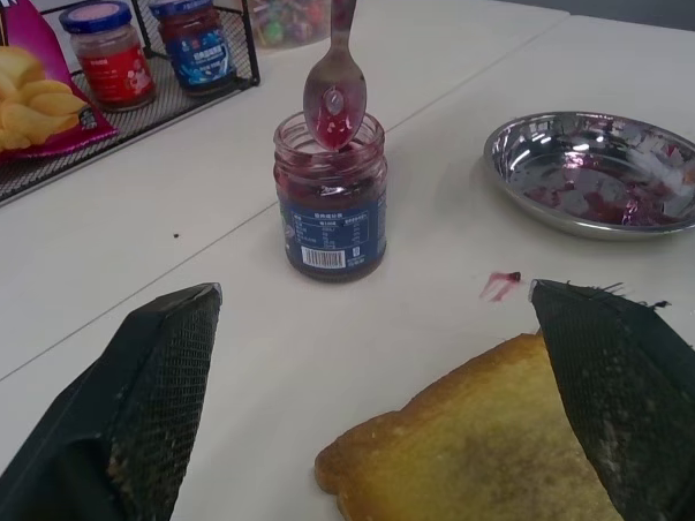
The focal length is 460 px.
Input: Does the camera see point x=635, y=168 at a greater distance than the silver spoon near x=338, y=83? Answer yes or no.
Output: Yes.
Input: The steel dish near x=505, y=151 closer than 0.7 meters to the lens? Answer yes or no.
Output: Yes.
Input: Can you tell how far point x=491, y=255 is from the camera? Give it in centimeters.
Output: 26.5 centimeters.
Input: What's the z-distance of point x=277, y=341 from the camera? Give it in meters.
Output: 0.227 meters.
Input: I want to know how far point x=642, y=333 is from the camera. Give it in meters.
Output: 0.066 meters.
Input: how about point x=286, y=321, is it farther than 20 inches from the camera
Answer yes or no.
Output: No.
